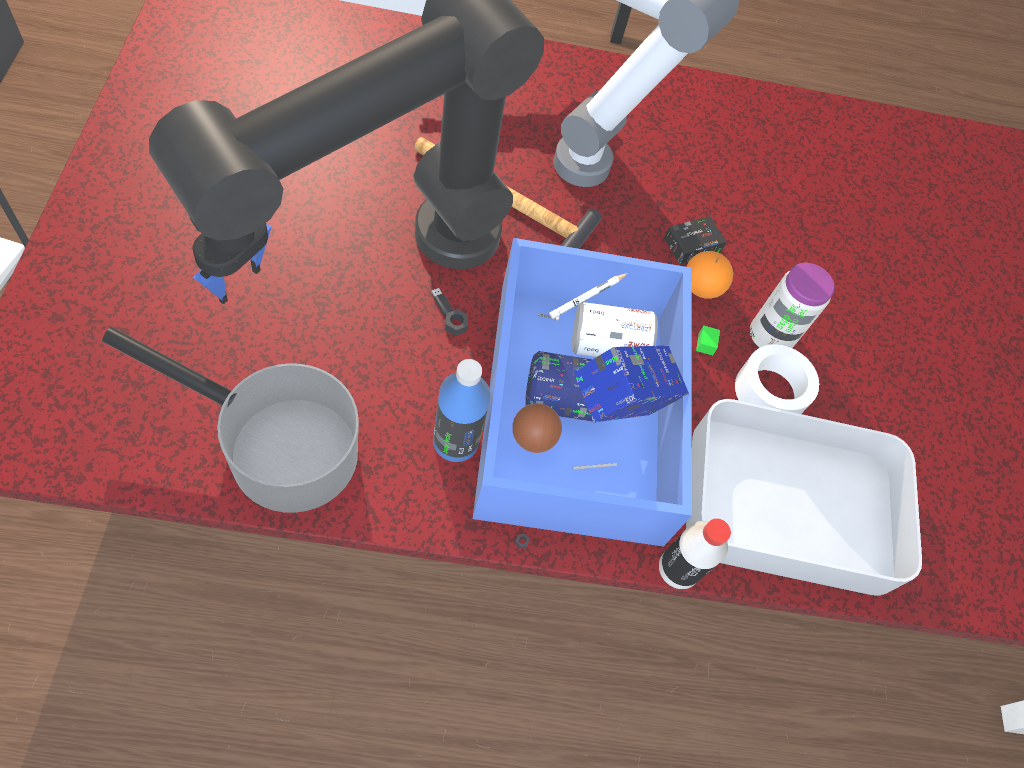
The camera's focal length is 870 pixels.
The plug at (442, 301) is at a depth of 1.30m.
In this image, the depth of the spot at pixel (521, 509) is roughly 1.10m.
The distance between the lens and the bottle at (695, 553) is 1.05m.
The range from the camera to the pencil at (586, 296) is 1.22m.
